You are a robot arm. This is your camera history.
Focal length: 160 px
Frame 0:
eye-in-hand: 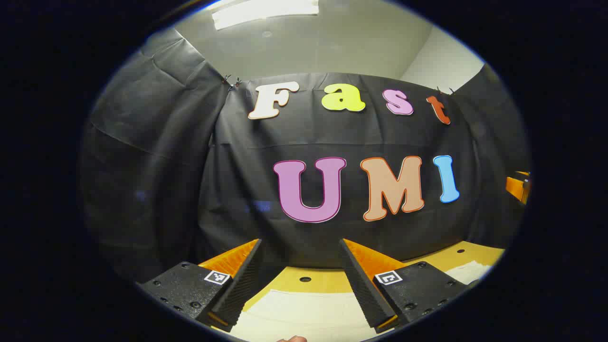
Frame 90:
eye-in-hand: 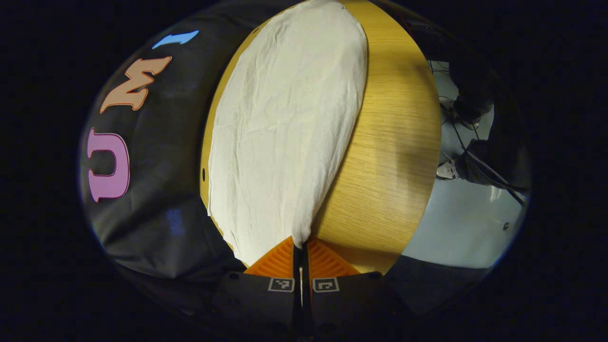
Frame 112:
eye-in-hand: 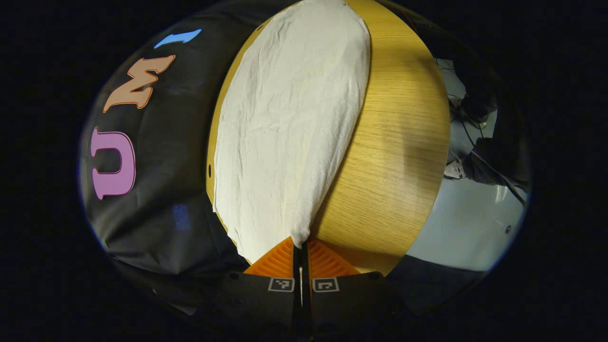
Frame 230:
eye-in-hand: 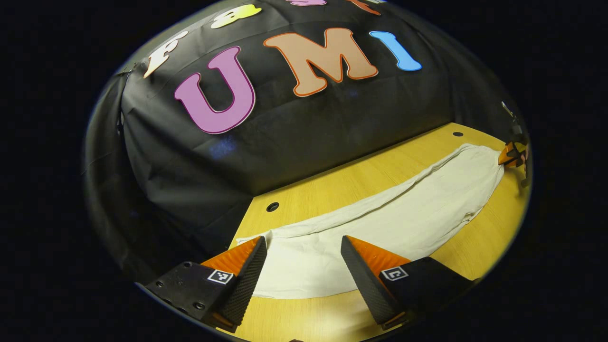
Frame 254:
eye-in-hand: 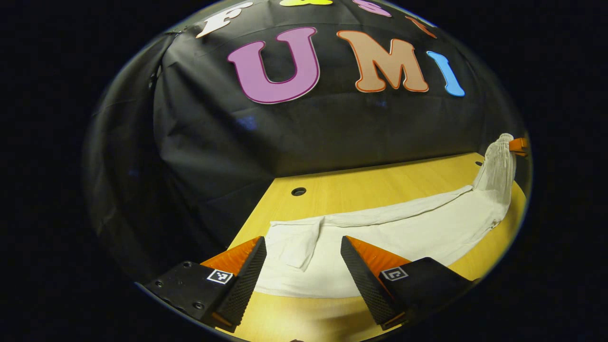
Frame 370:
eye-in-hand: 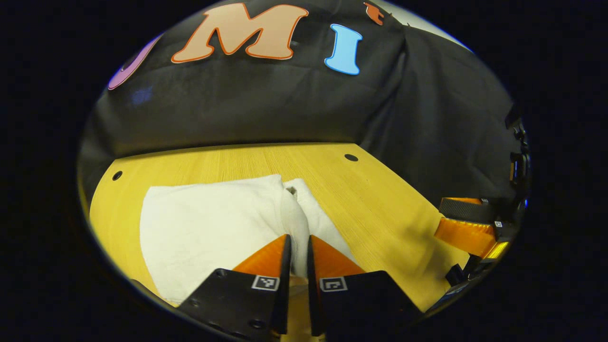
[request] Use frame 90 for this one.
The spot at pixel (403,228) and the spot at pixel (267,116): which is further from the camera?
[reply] spot at pixel (267,116)
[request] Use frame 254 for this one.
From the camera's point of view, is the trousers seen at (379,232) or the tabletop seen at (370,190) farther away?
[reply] tabletop
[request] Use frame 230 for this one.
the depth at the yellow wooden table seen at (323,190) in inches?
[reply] 19.6
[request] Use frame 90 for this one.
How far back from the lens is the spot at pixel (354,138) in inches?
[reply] 3.8
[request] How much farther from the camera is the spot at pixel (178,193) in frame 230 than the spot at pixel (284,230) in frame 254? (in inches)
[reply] 6.1
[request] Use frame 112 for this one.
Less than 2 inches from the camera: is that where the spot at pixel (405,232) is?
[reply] No.
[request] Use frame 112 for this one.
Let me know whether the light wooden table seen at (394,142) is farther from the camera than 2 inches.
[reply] Yes.
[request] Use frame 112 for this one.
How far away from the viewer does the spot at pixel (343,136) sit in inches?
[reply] 3.8
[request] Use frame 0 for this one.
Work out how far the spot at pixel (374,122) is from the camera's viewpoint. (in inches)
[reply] 24.7
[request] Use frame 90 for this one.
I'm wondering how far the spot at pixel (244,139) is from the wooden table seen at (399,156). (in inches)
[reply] 7.5
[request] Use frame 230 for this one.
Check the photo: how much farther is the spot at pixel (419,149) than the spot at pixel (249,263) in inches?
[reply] 13.8
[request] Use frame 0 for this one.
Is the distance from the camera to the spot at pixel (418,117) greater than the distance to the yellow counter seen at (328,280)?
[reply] Yes.
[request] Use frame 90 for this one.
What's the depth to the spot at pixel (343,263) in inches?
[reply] 3.2
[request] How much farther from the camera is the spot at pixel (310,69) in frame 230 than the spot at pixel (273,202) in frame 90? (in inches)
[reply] 7.7
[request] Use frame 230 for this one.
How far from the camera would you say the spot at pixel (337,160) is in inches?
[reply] 22.1
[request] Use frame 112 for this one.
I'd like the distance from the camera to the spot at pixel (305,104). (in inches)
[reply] 4.7
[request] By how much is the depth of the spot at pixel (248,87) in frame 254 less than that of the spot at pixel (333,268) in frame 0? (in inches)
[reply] 7.9
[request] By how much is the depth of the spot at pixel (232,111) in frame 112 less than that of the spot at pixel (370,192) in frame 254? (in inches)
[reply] 7.0
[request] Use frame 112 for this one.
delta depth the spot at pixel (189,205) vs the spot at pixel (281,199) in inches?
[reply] 14.7
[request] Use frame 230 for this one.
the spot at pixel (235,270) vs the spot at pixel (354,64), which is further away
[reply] spot at pixel (354,64)
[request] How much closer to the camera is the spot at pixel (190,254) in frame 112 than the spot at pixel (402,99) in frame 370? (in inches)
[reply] 4.3
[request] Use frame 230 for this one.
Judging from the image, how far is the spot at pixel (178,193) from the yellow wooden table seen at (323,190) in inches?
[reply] 24.1
